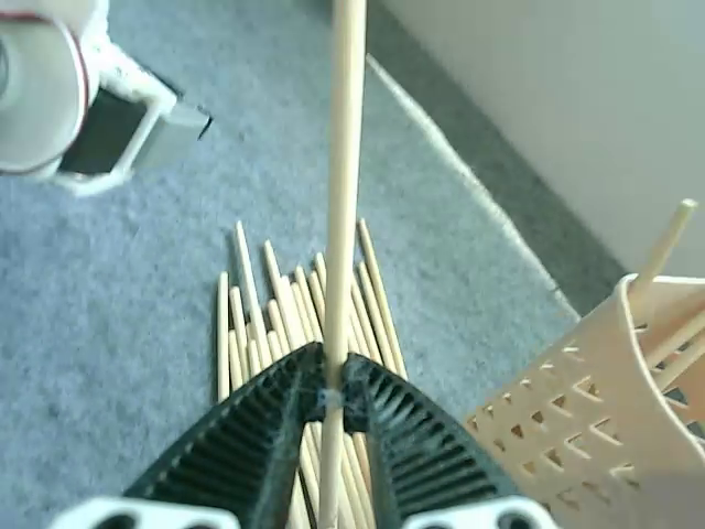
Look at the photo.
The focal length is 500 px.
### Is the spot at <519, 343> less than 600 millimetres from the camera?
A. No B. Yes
B.

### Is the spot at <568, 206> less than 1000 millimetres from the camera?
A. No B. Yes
B.

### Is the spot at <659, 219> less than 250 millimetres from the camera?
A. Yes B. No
B.

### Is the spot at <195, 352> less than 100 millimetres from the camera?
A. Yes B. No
B.

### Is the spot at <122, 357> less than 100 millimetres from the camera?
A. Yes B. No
B.

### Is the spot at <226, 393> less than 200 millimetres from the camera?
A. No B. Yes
A.

